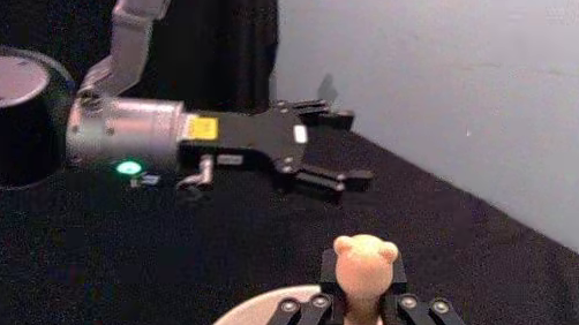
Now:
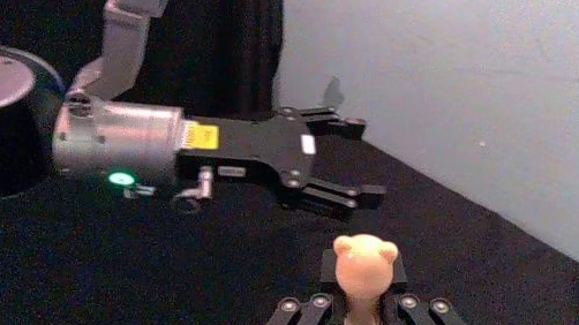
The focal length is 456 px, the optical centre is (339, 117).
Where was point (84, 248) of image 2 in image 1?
[93, 236]
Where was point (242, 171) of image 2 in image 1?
[239, 159]
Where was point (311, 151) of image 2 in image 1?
[303, 140]
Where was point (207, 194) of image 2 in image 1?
[207, 180]
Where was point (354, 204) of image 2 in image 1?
[342, 188]
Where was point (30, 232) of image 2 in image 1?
[41, 222]
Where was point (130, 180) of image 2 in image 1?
[137, 169]
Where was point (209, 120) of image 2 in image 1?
[208, 113]
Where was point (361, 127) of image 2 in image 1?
[350, 118]
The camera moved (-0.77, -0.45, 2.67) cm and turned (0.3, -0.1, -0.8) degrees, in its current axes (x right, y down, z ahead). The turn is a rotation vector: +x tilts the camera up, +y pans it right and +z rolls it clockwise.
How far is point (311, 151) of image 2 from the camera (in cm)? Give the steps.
Same point in image 1: (303, 140)
Lens distortion: small
Corrected for the turn = (303, 140) rotated by (-0.3, 0.1, 0.8) degrees = (303, 142)
Parallax in y = 142 − 151 = -9 px, too small to triangulate
Depth ≈ 33.6 cm
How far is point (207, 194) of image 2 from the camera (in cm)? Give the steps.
Same point in image 1: (207, 180)
Lens distortion: small
Corrected for the turn = (207, 180) rotated by (-0.3, 0.1, 0.8) degrees = (207, 181)
Parallax in y = 181 − 194 = -13 px
Pixels from centre = 181 − 117 = 64 px
Depth = (focal length × move down − pixels from centre × move ahead) / parallax = (456 × (-0.45) − 64 × 2.67) / (-13) = (-205.2 − 170.88) / (-13) = -376.08 / (-13) = 28.9 cm
